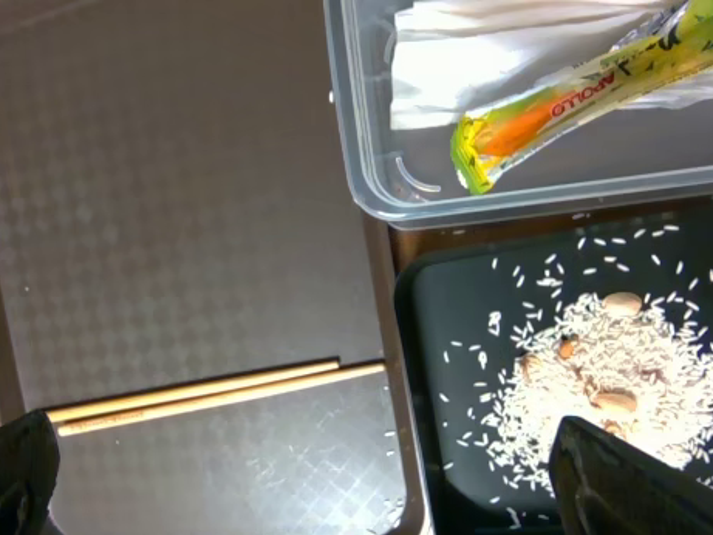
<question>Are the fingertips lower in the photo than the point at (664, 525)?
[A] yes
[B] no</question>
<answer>B</answer>
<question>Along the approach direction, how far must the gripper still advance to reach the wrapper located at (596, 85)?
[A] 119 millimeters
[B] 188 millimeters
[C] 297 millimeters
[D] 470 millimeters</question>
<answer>B</answer>
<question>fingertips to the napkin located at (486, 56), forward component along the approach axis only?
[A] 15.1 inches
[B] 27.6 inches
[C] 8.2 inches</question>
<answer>C</answer>
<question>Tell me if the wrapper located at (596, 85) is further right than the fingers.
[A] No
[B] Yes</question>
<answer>B</answer>
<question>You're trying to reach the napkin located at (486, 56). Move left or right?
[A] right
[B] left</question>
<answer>A</answer>
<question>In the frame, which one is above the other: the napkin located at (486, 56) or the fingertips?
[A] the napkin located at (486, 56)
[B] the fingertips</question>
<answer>A</answer>
